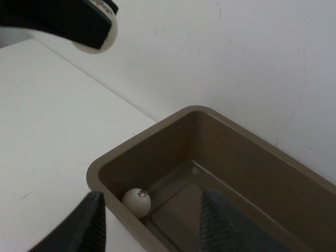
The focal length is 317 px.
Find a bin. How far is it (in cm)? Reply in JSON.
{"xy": [159, 135], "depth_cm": 45.3}
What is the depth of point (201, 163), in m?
0.52
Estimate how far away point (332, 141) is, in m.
0.38
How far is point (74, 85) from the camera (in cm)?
66.0
